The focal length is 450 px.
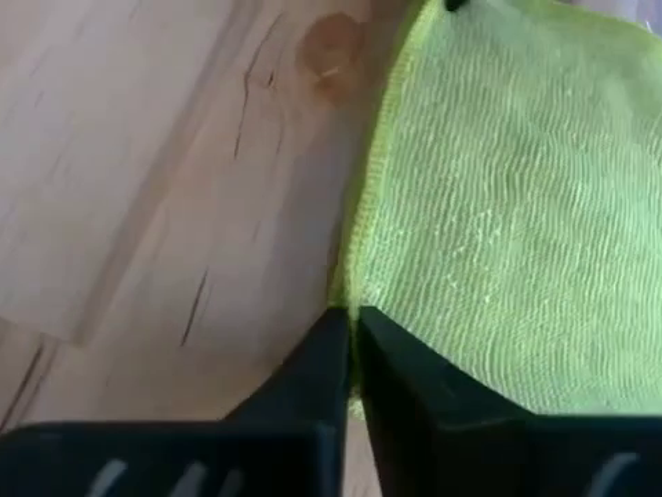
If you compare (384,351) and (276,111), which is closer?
(384,351)

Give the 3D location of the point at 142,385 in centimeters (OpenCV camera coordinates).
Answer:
(-3.7, 2.7, 8.5)

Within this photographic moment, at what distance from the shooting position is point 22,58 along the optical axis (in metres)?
0.090

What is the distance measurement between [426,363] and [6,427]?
0.245ft

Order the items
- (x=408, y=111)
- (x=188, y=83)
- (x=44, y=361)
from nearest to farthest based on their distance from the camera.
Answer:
(x=44, y=361) < (x=188, y=83) < (x=408, y=111)

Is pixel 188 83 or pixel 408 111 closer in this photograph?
pixel 188 83

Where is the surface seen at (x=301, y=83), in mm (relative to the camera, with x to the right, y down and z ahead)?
(-8, -42, 113)

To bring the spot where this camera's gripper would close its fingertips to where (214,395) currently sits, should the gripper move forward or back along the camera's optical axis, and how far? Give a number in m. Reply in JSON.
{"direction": "back", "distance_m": 0.020}

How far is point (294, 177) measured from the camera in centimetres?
10.7

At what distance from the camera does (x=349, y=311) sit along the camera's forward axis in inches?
4.07

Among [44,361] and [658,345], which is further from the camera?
[658,345]

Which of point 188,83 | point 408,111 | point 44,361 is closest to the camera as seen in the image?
point 44,361

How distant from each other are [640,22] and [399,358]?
0.175 metres

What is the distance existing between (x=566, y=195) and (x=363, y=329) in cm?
8.1

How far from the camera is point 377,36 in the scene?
0.126m

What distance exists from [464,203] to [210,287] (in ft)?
0.232

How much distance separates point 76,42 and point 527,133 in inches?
4.80

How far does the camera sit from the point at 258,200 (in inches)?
4.02

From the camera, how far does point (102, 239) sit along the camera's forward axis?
3.48 inches

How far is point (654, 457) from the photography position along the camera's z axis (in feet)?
0.120

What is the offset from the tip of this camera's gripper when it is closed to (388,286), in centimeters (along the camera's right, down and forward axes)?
(0.8, -1.0, 0.1)

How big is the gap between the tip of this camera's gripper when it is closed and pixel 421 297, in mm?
18

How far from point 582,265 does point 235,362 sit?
0.102m

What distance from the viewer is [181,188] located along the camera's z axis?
9.6cm

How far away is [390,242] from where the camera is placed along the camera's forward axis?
11.4cm

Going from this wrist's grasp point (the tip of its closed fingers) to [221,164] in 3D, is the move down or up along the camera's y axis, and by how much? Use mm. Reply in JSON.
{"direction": "up", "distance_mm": 38}

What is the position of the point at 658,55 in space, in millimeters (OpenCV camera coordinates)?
(113, -67, 159)
